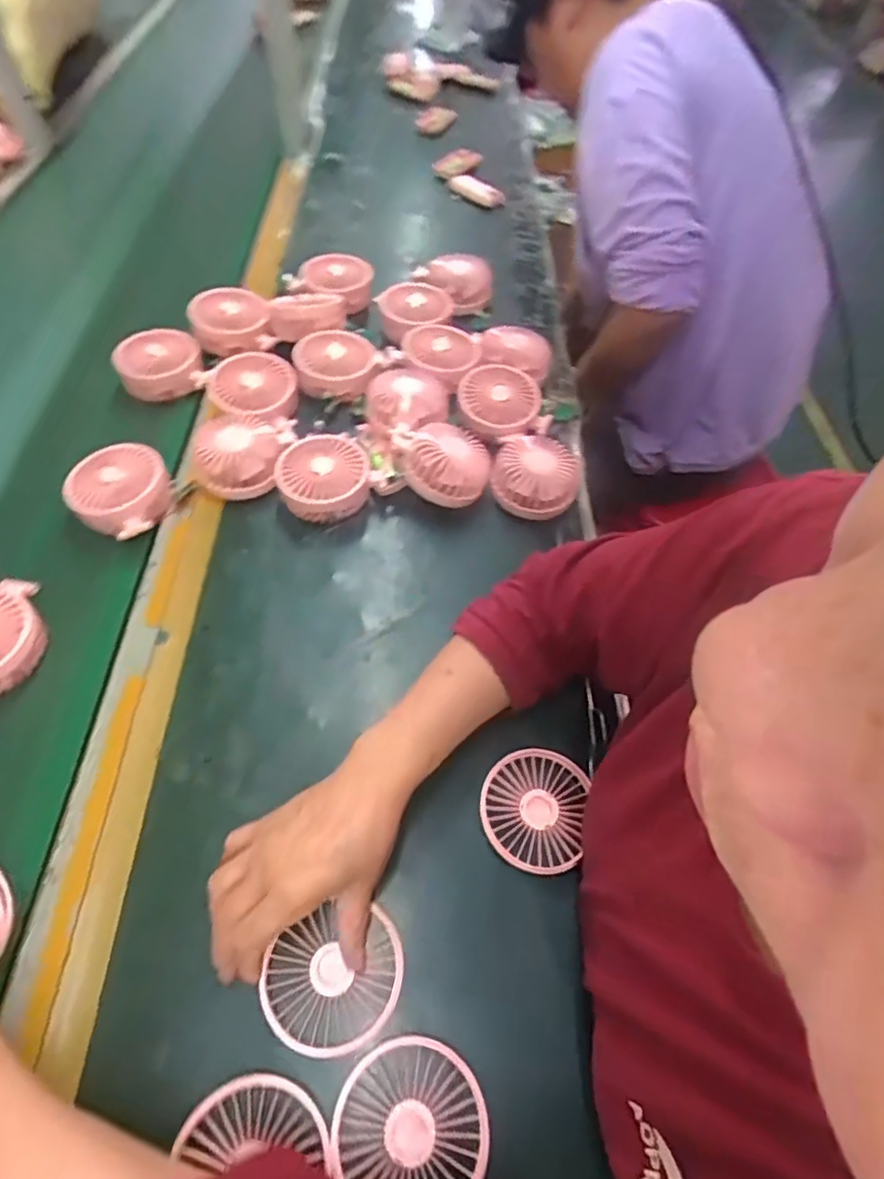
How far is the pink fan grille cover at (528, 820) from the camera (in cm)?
45.8
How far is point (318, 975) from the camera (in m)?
0.380
